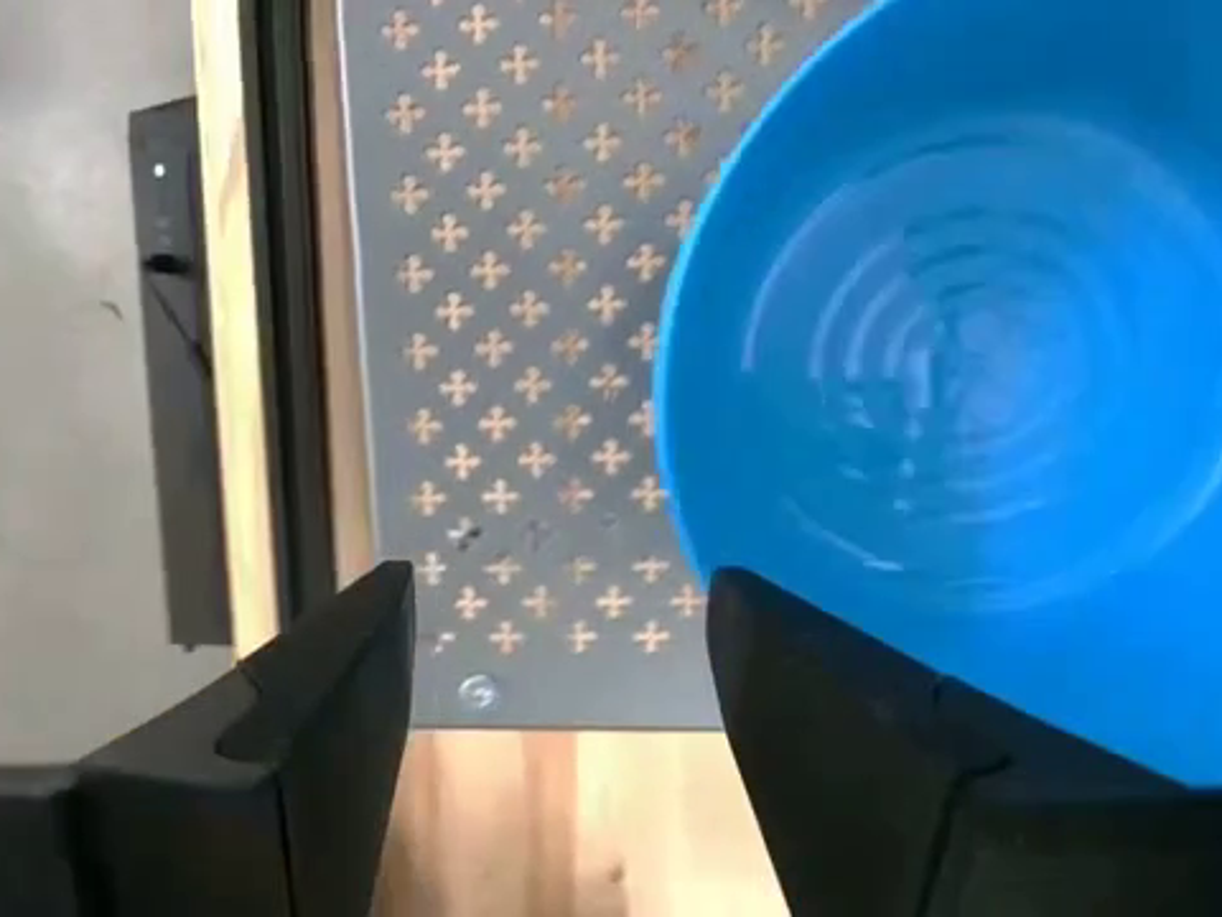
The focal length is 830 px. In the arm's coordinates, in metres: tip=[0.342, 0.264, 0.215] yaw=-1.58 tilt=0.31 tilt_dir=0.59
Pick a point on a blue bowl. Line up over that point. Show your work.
Blue bowl: at (981, 383)
Spot straight below the gripper: (608, 522)
Error right in the picture ≈ 0.069 m
Error up in the picture ≈ 0.030 m
Picture right, in the arm's axes = (cos(yaw), sin(yaw)) = (cos(-1.58), sin(-1.58)) = (-0.009, -1.000)
Picture up, in the arm's axes = (-sin(yaw), cos(yaw)) = (1.000, -0.009)
Move = error right × picture right + error up × picture up = 0.069 × (-0.009, -1.000) + 0.030 × (1.000, -0.009) = (0.029, -0.069) m
New position = tip + move = (0.342, 0.264) + (0.029, -0.069) = (0.371, 0.195) m
Distance to move = √(0.029² + (-0.069)²) = 0.075 m
Lined up before moving (within 0.02 m)? 0.075 ≥ 0.02, so no
